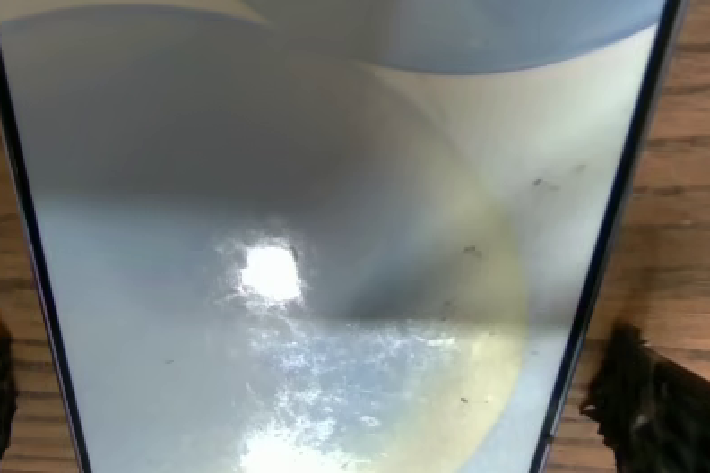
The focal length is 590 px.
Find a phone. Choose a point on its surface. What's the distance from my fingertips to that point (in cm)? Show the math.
Where the fingertips would meet: at (284, 379), depth ≈ 9.5 cm
Phone: at (330, 45), depth ≈ 6.7 cm
Forward = object depth - fingertip depth = 6.7 - 9.5 = -2.8 cm
Right of the fingertips ≈ 0.6 cm
Down from the fingertips ≈ -4.8 cm
Straight-line distance = √(forward² + right² + down²) = √((-2.8)² + 0.6² + (-4.8)²) = 5.6 cm
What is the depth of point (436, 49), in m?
0.07
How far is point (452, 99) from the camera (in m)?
0.07
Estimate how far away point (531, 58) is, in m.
0.07
